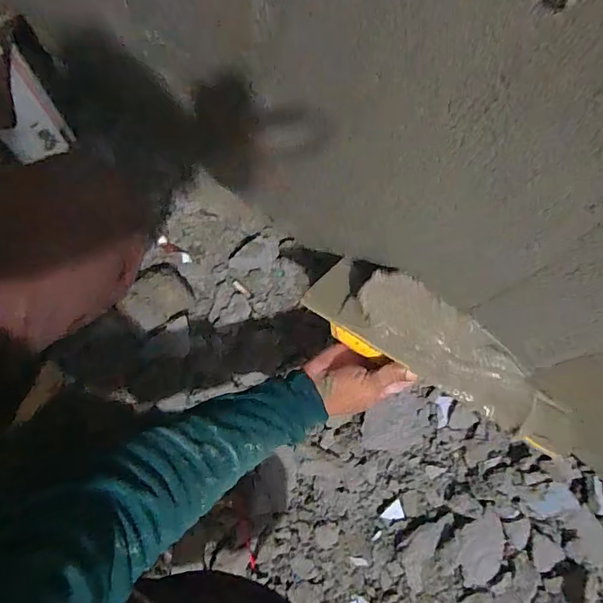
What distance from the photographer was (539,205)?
0.820 ft

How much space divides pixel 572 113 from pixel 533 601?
611 millimetres

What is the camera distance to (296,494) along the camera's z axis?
0.603m

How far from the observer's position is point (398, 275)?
1.488ft

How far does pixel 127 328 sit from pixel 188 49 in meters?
0.428

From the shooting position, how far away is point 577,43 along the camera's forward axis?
16.7 cm

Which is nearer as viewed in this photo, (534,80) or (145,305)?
(534,80)

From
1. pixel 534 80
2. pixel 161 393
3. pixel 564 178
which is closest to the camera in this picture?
pixel 534 80

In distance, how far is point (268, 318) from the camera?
0.654 meters

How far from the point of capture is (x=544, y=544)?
56.4 centimetres

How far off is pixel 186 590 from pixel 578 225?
415 millimetres

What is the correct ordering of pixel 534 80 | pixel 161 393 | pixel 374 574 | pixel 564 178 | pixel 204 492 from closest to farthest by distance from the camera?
pixel 534 80 < pixel 564 178 < pixel 204 492 < pixel 374 574 < pixel 161 393

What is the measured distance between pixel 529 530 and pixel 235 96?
625 mm

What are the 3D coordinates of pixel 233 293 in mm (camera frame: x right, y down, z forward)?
(-101, -11, 669)

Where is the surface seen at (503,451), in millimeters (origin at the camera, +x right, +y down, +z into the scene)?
(279, 208, 597)

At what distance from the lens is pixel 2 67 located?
0.556 metres

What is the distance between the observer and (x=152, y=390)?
0.667 meters

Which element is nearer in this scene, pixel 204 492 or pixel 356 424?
pixel 204 492

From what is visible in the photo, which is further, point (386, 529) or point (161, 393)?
point (161, 393)

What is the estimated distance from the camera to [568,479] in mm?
574

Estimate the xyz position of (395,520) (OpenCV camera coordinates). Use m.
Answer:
(0.124, 0.290, 0.575)

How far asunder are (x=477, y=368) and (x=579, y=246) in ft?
0.650

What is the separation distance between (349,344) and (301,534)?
0.923 ft
